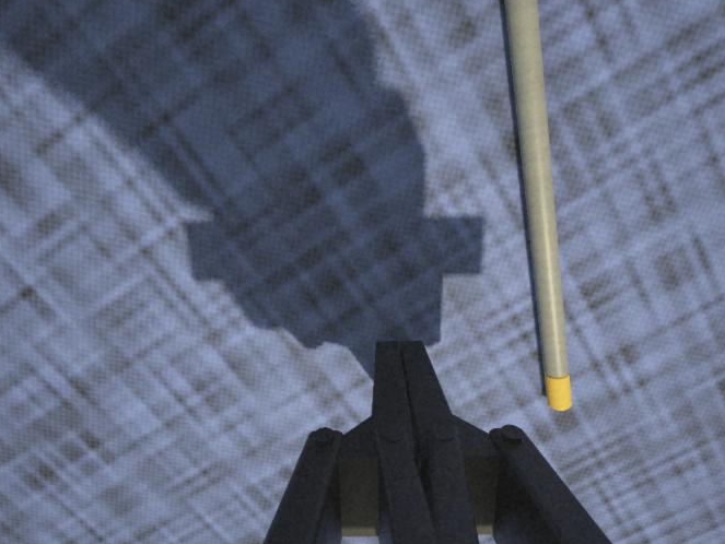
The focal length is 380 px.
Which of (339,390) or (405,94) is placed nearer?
(405,94)

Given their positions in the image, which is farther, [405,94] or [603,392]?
[603,392]

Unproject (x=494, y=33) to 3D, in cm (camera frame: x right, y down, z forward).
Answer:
(3.8, -6.9, 10.8)

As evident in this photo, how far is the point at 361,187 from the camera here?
0.121 meters

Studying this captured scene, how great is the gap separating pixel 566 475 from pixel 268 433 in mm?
121

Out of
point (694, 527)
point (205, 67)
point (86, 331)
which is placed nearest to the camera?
point (205, 67)

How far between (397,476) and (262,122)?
3.99 inches

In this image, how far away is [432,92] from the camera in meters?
0.113

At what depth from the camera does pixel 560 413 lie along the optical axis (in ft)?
0.480

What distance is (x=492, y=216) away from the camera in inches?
4.88

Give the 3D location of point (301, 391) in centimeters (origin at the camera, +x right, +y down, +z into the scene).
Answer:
(-2.3, 4.4, 14.4)

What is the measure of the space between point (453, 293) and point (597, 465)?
0.318 feet

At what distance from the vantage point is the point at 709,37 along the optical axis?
108 millimetres

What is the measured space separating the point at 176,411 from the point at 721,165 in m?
0.205

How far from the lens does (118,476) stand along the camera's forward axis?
15.6 cm

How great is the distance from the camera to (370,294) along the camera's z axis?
0.434 feet

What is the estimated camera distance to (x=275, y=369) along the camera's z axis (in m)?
0.141
